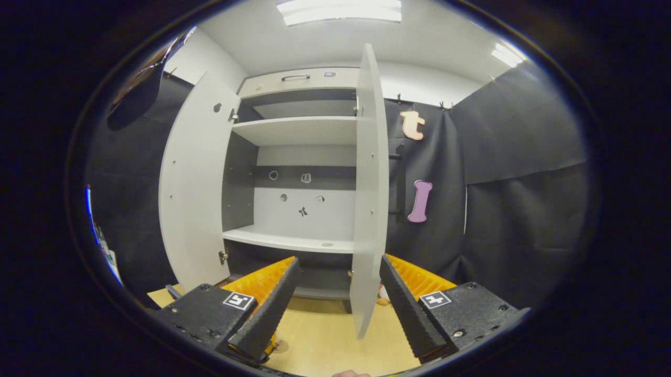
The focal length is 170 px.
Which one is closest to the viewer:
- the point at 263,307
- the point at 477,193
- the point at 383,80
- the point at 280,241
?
the point at 263,307

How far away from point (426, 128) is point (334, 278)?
3.756 feet

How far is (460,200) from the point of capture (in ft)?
2.86

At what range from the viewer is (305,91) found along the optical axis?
51.3 cm

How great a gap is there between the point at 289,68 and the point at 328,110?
0.29m

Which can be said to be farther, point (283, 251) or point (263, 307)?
point (283, 251)

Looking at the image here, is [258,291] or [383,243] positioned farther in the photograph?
[383,243]

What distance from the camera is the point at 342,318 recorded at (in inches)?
18.46

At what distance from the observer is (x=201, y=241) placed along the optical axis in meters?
0.38

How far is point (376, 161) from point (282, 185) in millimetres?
634

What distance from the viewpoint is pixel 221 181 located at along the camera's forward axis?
497 millimetres

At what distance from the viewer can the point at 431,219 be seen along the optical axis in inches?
36.61

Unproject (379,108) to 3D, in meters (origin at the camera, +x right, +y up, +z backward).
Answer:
(0.070, 0.155, -0.235)

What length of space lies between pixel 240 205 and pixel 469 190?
1.29m

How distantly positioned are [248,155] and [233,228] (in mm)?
378

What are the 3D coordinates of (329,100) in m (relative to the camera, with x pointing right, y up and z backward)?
(-0.028, 0.423, -0.582)

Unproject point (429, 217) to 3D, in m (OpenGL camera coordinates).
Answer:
(0.588, -0.175, -0.933)

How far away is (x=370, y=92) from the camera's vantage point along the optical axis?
0.27 meters

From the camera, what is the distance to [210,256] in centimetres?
41.6

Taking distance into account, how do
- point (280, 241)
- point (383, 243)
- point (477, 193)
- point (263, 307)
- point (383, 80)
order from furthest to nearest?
point (383, 80) > point (477, 193) > point (280, 241) > point (383, 243) > point (263, 307)

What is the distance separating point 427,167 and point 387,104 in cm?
57.2

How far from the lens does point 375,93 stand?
9.29 inches
